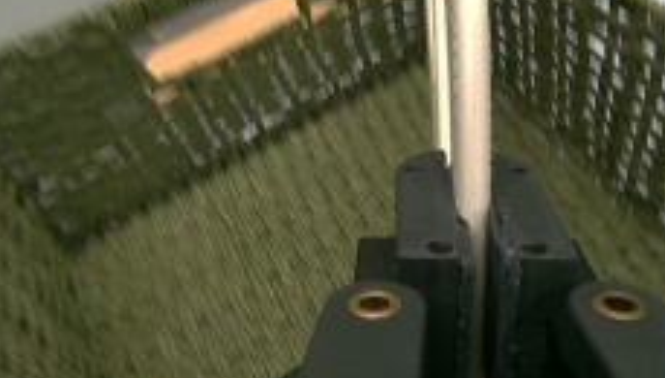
- Depth order question: does pixel (x=405, y=10) come after pixel (x=62, y=111) going away from the camera? Yes or no?
- yes
- The basket at (x=140, y=257) — depth, in cm? A rough figure will do. Reply in plain English.
- 34 cm, roughly.
- In three-dimensional space, how far apart are pixel (x=227, y=266) and the basket at (x=140, y=257), in cm? A rough figure will do. Reply in plain English.
- My estimate is 5 cm.
- what is distance of pixel (x=45, y=196) to the camera
Answer in cm. A rough figure will do. Reply in plain English.
- Roughly 33 cm.
- Along the viewing direction, how far away is pixel (x=347, y=236), in cm? A rough figure will do. Reply in plain English.
- It's 32 cm away.
